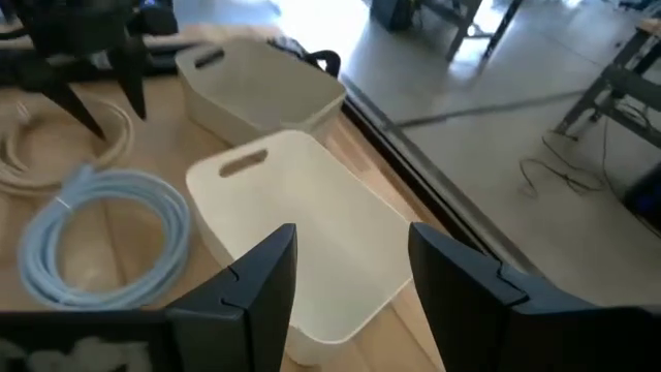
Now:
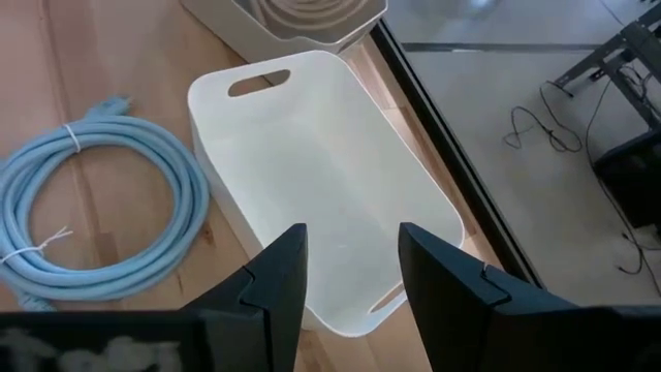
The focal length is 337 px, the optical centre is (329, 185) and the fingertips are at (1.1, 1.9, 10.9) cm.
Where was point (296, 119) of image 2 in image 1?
[281, 188]
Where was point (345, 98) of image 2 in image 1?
[317, 166]
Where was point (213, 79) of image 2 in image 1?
[204, 164]
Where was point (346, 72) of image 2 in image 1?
[314, 145]
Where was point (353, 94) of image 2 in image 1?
[324, 162]
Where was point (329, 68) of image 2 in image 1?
[300, 143]
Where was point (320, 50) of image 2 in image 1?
[290, 129]
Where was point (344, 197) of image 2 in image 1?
[329, 244]
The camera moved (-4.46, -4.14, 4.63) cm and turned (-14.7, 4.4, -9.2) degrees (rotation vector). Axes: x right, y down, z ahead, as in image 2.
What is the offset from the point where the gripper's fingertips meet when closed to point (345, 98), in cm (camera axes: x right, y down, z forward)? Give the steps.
In image 1: (317, 166)
Lens distortion: small
Corrected for the turn = (317, 166) rotated by (14.7, -4.4, 9.2) degrees = (300, 72)
Parallax in x = 300 - 345 = -45 px
Pixels from centre = 300 - 329 = -29 px
Depth = (focal length × move right - pixels from centre × move ahead) / parallax = (337 × (-4.46) - (-29) × 4.63) / (-45) = (-1503.02 - (-134.27)) / (-45) = -1368.75 / (-45) = 30.4 cm
Right of the camera = (x - centre x) × depth / focal length = (345 - 329) × 30.4 / 337 = 1.4 cm
Down from the camera = (y - centre y) × depth / focal length = (98 - 185) × 30.4 / 337 = -7.8 cm
From the fingertips = (right, down, depth) - fingertips = (1.4, -7.8, 30.4) - (1.1, 1.9, 10.9) = (0.3, -9.7, 19.5) cm
Would closing now pinch that exact spot? no
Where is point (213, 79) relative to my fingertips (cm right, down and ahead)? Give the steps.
In image 1: (204, 164)
Lens distortion: small
Corrected for the turn = (204, 164) rotated by (14.7, -4.4, 9.2) degrees = (178, 47)
Parallax in x = 178 - 213 = -35 px
Pixels from centre = 178 - 329 = -151 px
Depth = (focal length × move right - pixels from centre × move ahead) / parallax = (337 × (-4.46) - (-151) × 4.63) / (-35) = (-1503.02 - (-699.13)) / (-35) = -803.89 / (-35) = 23.0 cm
Right of the camera = (x - centre x) × depth / focal length = (213 - 329) × 23.0 / 337 = -7.9 cm
Down from the camera = (y - centre y) × depth / focal length = (79 - 185) × 23.0 / 337 = -7.2 cm
From the fingertips = (right, down, depth) - fingertips = (-7.9, -7.2, 23.0) - (1.1, 1.9, 10.9) = (-9.0, -9.1, 12.1) cm
Would closing now pinch that exact spot? no
